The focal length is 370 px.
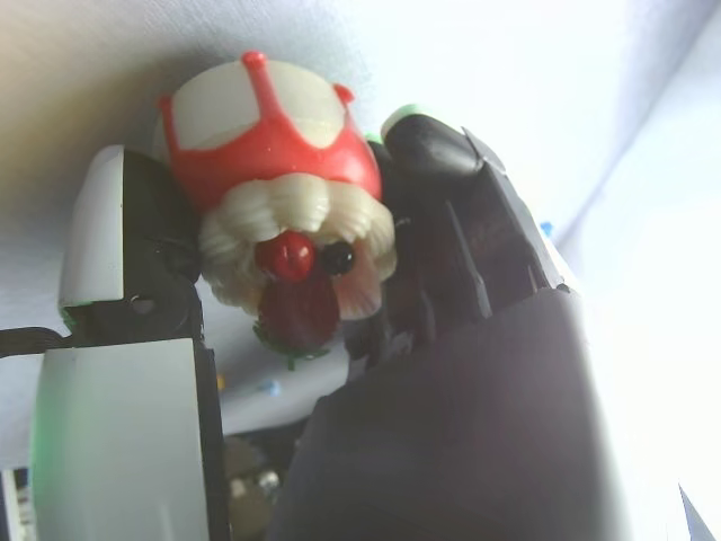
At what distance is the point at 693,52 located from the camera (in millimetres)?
215

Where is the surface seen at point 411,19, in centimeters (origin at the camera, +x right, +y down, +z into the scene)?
(0.8, -8.7, 12.0)

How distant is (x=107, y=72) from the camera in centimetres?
9.3

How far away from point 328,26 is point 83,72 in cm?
6.6

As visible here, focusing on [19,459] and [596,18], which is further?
[19,459]

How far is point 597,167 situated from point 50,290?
363 millimetres

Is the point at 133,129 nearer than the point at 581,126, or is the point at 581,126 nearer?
the point at 133,129

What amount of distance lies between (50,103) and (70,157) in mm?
19

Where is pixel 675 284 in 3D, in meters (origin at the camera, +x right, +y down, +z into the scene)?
(0.266, -0.003, 0.338)

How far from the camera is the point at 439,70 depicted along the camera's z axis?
0.14 meters

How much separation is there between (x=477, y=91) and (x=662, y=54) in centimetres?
13.3

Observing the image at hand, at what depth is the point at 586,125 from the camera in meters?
0.24

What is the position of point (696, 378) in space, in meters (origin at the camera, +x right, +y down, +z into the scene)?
(0.329, 0.096, 0.387)

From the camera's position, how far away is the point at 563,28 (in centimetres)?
15.5

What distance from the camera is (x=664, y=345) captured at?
40.4 cm

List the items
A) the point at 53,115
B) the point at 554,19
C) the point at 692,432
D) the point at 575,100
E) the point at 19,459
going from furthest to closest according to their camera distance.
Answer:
1. the point at 692,432
2. the point at 19,459
3. the point at 575,100
4. the point at 554,19
5. the point at 53,115

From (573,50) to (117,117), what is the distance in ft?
0.61

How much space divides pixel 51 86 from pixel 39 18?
0.02m

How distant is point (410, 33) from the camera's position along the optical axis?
0.407 ft

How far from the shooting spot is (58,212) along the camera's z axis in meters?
0.12

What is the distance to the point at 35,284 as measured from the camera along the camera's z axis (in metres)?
0.14

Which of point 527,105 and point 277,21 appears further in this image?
point 527,105

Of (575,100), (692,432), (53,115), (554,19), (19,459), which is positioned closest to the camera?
(53,115)
